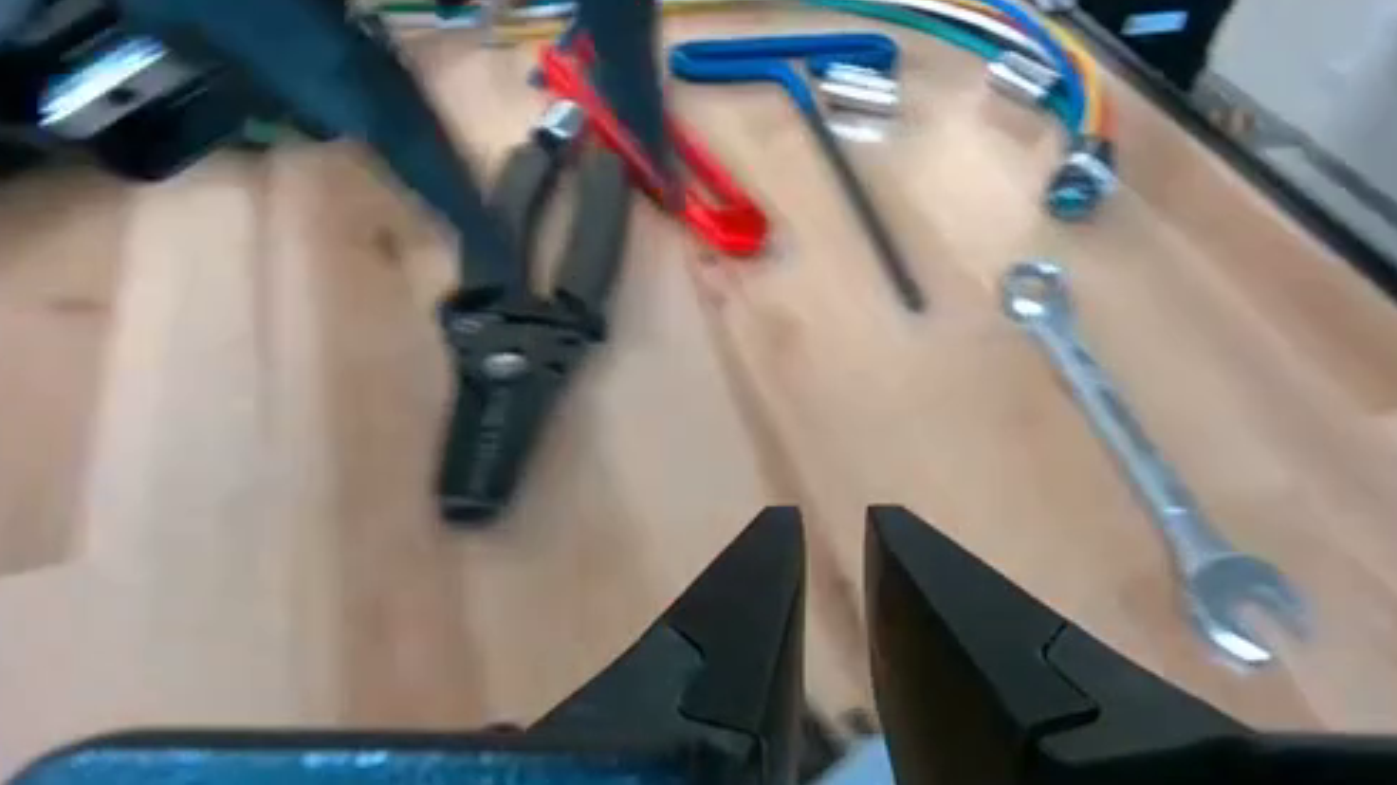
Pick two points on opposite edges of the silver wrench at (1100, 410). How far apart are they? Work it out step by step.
Real size ≈ 12.3 cm
Edges: (1004, 280), (1245, 607)
Apparent size = sqrt((1245 - 1004)^2 + (607 - 280)^2) = 406 px
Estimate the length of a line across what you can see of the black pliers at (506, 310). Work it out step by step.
Real size ≈ 4.2 cm
Edges: (460, 290), (587, 347)
Apparent size = sqrt((587 - 460)^2 + (347 - 290)^2) = 139 px
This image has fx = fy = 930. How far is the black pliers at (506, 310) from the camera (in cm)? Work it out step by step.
Depth = focal length * real size / apparent size = 930 * 4.2 / 139 = 28.1 cm
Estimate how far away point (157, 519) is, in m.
0.224
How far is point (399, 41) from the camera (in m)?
0.396
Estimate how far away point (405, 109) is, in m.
0.166
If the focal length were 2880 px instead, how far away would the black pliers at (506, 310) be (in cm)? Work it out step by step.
Depth = focal length * real size / apparent size = 2880 * 4.2 / 139 = 87.0 cm
